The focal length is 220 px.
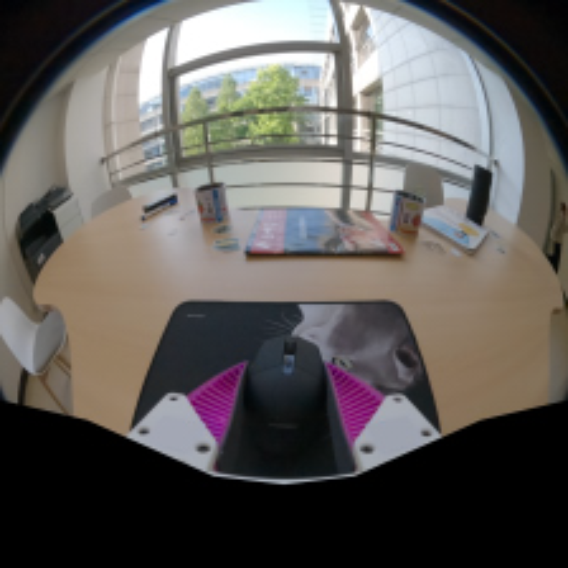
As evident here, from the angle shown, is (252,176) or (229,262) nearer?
(229,262)

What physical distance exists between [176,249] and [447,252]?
0.56 metres

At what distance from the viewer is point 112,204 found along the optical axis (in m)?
1.04

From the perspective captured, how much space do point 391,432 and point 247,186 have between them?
185.8 centimetres

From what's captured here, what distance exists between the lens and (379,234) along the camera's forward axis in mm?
407

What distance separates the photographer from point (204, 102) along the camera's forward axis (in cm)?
127.0

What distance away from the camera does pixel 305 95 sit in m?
1.21

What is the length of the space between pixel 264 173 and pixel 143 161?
49.38 inches

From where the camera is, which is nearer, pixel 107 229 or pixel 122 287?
pixel 122 287

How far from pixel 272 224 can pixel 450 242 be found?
1.354ft

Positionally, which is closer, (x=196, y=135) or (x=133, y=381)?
(x=133, y=381)

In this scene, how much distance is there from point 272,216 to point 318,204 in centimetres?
144.2

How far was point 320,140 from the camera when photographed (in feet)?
4.81

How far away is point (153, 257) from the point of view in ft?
1.28

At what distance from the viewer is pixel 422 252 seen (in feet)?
1.21

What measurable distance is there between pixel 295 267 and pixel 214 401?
260 mm

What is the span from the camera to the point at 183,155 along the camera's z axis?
1629 millimetres

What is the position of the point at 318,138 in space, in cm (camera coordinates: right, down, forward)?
(26.5, -113.6, 145.6)

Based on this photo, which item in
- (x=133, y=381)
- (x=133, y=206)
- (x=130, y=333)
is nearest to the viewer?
(x=133, y=381)

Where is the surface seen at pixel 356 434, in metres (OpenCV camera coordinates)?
(0.030, 0.063, 0.073)

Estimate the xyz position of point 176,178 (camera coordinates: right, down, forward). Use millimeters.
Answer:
(-992, -958, 1697)

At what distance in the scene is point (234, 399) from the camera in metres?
0.10

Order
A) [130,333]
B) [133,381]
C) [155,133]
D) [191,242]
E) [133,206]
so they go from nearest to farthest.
1. [133,381]
2. [130,333]
3. [191,242]
4. [133,206]
5. [155,133]
